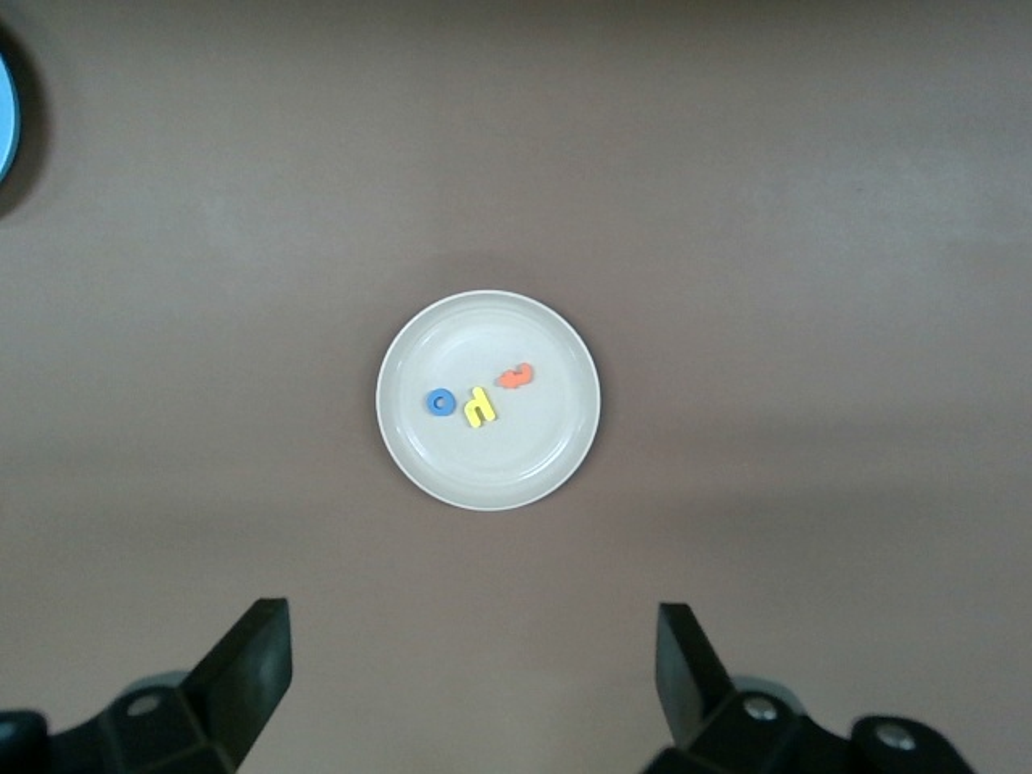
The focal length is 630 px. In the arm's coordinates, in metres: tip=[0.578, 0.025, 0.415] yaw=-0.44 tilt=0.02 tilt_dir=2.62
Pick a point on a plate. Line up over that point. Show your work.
Plate: pixel (489, 395)
Going straight down, the gripper lands at: (513, 402)
Error right in the image: about -0.022 m
Error up in the image: about 0.006 m
Image right, in the arm's axes = (cos(yaw), sin(yaw)) = (cos(-0.44), sin(-0.44)) = (0.905, -0.426)
Image up, in the arm's axes = (-sin(yaw), cos(yaw)) = (0.426, 0.905)
Move = error right * image right + error up * image up = -0.022 * (0.905, -0.426) + 0.006 * (0.426, 0.905) = (-0.017, 0.015) m
New position = tip + move = (0.578, 0.025) + (-0.017, 0.015) = (0.561, 0.040) m
Length of the move = sqrt((-0.017)^2 + 0.015^2) = 0.023 m
Lined up before moving (within 0.02 m)? 0.023 >= 0.02, so no
